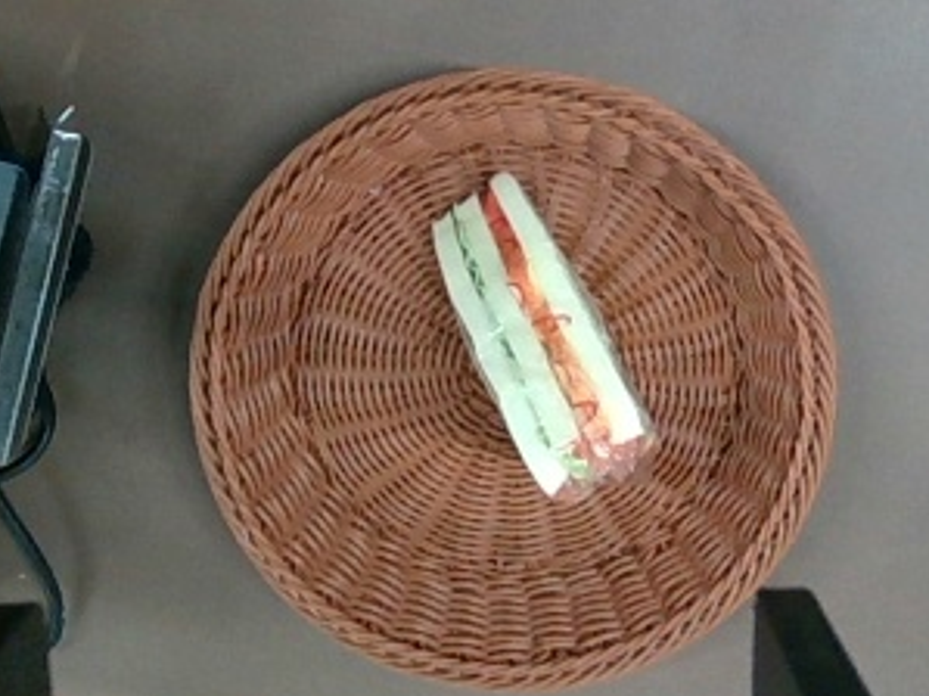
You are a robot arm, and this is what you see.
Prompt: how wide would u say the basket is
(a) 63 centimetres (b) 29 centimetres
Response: (b) 29 centimetres

